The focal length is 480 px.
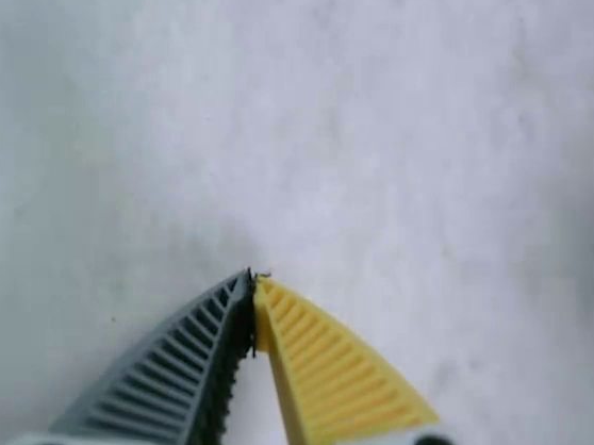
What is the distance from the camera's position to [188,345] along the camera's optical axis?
0.098 metres

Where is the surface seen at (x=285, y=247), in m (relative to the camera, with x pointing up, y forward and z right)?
(-0.007, 0.140, -0.003)

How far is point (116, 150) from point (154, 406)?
0.089m

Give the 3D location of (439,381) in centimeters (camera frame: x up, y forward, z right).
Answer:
(-4.3, 13.3, 3.9)

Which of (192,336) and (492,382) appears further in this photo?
(492,382)

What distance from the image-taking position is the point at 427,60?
0.143 meters

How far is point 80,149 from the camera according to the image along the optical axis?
147 millimetres

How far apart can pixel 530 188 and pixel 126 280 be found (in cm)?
11.9

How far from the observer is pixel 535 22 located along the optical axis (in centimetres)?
14.2

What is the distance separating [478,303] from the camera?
0.443ft

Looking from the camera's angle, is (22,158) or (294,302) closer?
(294,302)

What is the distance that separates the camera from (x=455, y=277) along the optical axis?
136 millimetres

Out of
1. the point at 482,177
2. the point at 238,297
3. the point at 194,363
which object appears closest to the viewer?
the point at 194,363

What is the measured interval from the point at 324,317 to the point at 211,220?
0.052m

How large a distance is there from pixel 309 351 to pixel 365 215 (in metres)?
0.054

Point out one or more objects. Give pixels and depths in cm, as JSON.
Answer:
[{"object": "bare white table", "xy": [393, 114], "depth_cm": 14.2}]

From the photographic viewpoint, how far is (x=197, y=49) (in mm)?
148

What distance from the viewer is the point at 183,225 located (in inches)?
5.61
